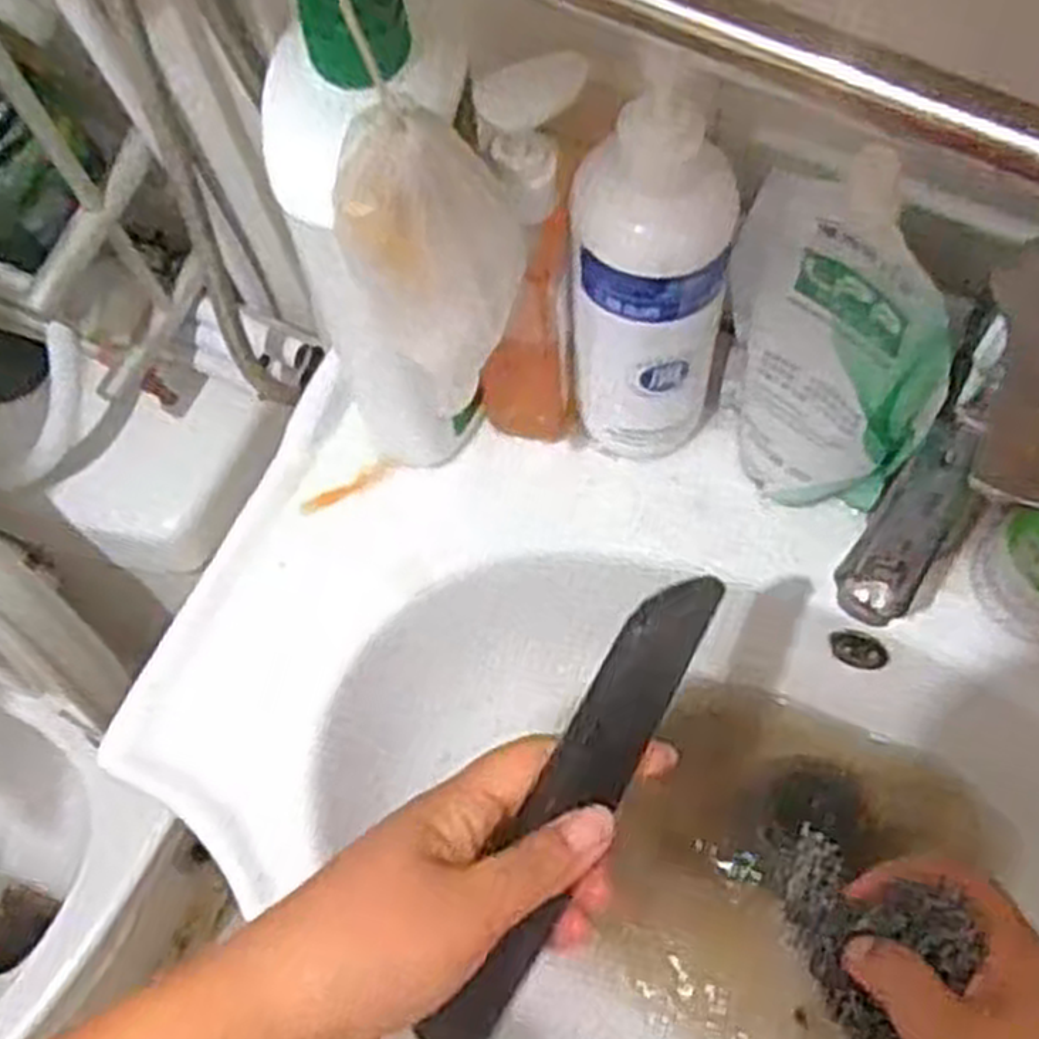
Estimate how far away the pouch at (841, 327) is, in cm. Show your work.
Edge pixels: (859, 150), (869, 509)
Real size ≈ 14.6 cm
Size in pixels = √((869 - 859)² + (509 - 150)²) = 359 px
Focal length ≈ 1130 px
Distance = focal length × real size / size in pixels = 1130 × 14.6 / 359 = 46.0 cm
